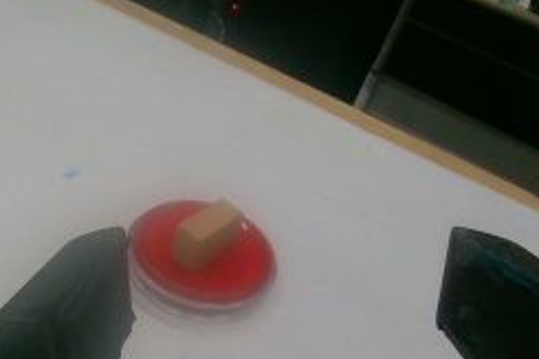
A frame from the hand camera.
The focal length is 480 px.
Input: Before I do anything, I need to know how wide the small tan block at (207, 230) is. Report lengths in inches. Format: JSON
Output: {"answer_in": 0.9}
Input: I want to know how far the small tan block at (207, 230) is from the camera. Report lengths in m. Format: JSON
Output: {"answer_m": 0.226}
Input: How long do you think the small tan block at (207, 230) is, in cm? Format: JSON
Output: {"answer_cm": 3.9}
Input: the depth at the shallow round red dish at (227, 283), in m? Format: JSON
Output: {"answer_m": 0.236}
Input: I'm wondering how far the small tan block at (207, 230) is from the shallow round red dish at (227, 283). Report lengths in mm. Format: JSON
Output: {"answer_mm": 29}
